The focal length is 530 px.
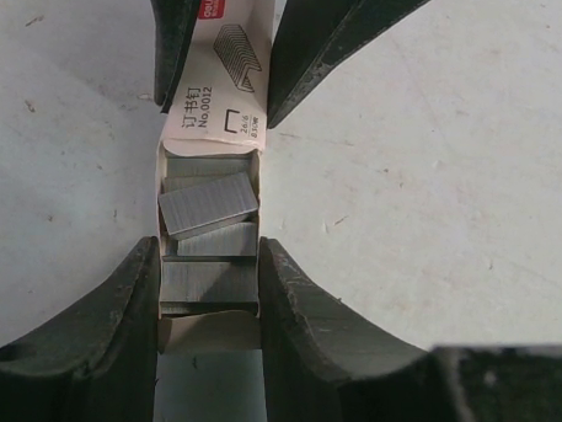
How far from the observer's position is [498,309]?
0.16m

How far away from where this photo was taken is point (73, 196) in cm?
15.7

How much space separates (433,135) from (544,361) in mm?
148

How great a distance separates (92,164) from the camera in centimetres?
16.2

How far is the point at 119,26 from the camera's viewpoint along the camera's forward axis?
0.600 feet

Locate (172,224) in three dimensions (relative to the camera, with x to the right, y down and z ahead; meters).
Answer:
(-0.029, 0.004, 0.141)

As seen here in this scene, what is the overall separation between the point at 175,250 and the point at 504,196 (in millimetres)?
101

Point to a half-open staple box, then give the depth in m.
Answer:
(221, 63), 0.154 m

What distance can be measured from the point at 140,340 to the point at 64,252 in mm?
77

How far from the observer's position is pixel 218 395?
0.14 meters

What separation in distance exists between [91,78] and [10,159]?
0.128 feet

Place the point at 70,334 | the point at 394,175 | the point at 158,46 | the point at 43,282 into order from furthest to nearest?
the point at 394,175
the point at 43,282
the point at 158,46
the point at 70,334

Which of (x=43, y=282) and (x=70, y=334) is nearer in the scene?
(x=70, y=334)

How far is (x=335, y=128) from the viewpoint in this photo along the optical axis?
0.571ft

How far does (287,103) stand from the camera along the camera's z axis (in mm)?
146

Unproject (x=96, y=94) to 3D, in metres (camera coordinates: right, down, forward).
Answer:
(-0.063, -0.040, 0.172)

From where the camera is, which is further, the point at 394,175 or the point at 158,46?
the point at 394,175

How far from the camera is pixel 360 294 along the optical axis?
0.15m
